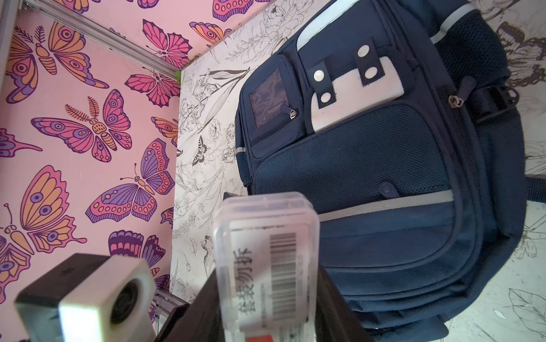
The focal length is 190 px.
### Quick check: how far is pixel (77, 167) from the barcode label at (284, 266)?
678 mm

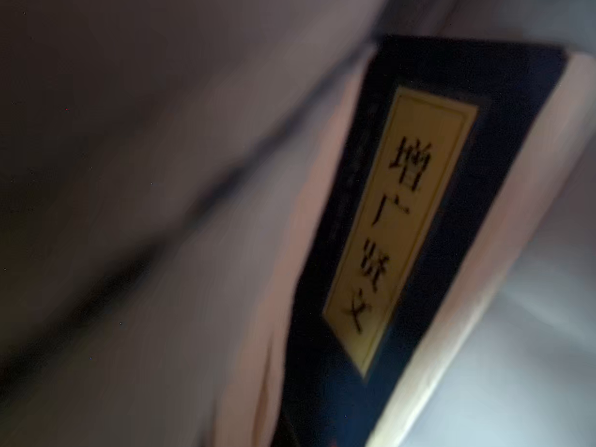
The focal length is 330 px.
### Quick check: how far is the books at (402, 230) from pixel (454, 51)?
42 mm

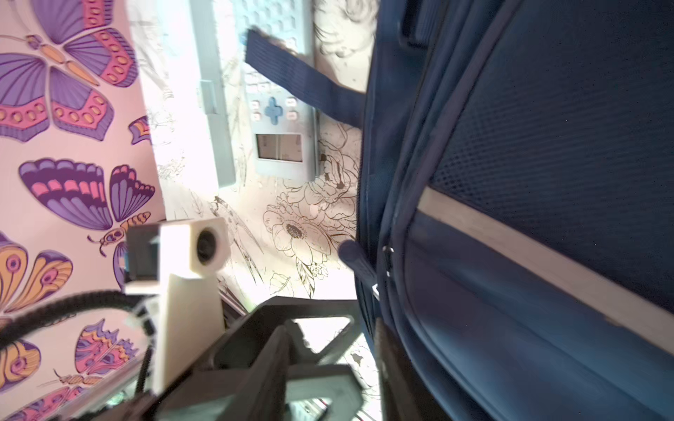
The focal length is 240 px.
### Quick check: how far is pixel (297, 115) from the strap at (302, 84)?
24 mm

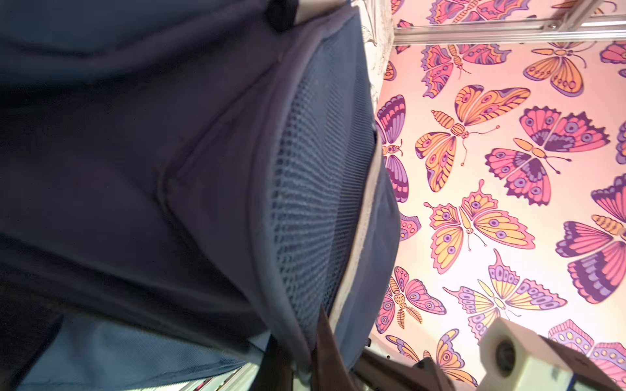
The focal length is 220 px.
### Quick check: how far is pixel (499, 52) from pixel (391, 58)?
288 mm

